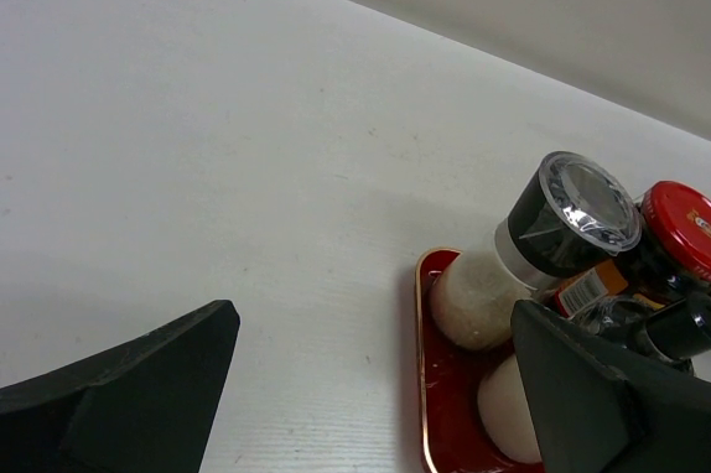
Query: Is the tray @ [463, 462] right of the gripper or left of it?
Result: right
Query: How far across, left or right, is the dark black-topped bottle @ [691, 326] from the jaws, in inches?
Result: 5.2 inches to the right
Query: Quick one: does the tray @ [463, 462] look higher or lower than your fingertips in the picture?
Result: lower
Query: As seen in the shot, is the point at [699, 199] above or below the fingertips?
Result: above
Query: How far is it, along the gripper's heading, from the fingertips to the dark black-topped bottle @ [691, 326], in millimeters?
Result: approximately 23 millimeters
